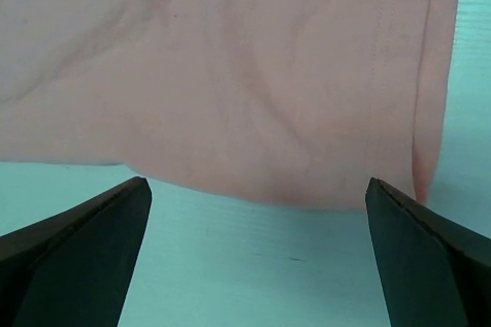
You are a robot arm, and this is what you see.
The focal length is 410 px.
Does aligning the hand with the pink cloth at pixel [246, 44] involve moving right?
No.
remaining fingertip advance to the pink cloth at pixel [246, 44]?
The pink cloth at pixel [246, 44] is 12.0 cm ahead.
